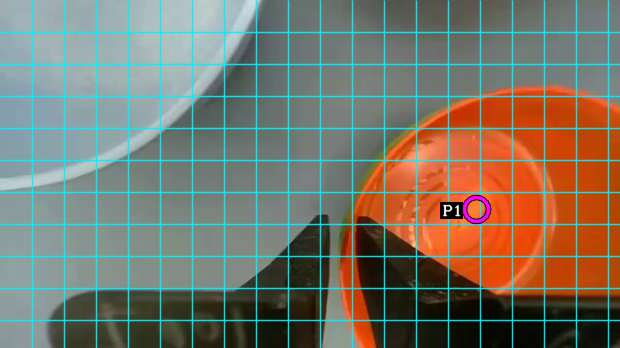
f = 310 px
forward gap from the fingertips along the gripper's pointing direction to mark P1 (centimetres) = 2.7
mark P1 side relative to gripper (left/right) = right
